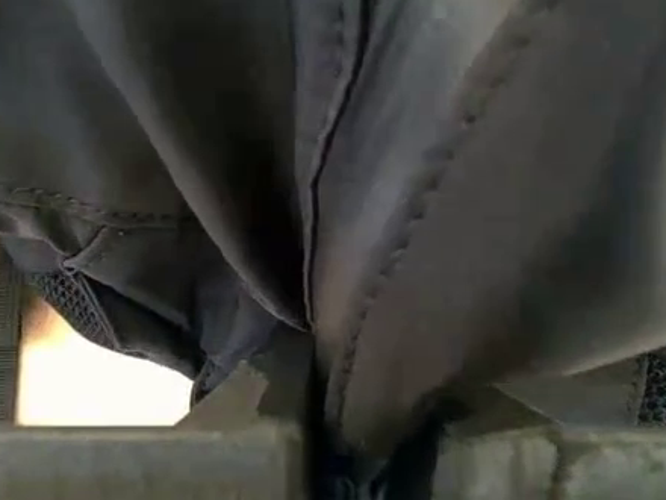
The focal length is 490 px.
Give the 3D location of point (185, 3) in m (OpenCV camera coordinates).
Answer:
(-0.022, -0.037, 0.071)

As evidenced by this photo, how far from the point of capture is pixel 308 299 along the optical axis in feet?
0.255

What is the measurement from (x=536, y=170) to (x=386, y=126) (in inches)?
0.78

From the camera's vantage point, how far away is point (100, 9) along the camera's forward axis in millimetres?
71

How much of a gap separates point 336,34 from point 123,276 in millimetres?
69

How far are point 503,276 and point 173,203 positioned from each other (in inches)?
2.31

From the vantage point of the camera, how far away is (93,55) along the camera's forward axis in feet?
0.250

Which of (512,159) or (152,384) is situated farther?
(152,384)

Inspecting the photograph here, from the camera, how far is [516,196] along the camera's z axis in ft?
0.211

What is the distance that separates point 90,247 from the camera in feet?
0.323

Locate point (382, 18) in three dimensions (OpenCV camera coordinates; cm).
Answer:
(0.6, -2.9, 6.1)

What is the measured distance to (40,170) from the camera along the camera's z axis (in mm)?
87

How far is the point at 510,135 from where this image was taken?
2.39 inches

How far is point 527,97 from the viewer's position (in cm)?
5.9

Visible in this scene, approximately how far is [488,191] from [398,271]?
0.015m

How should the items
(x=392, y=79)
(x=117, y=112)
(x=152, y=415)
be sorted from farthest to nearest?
(x=152, y=415) > (x=117, y=112) > (x=392, y=79)

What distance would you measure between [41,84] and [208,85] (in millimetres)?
32

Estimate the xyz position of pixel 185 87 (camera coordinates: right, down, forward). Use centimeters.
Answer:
(-2.3, -2.6, 7.5)

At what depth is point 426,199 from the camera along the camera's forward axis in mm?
61

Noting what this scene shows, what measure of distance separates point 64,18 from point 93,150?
0.86 inches

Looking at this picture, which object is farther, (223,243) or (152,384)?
(152,384)

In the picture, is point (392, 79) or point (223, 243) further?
point (223, 243)

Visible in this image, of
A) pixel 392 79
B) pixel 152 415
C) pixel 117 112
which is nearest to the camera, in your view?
pixel 392 79
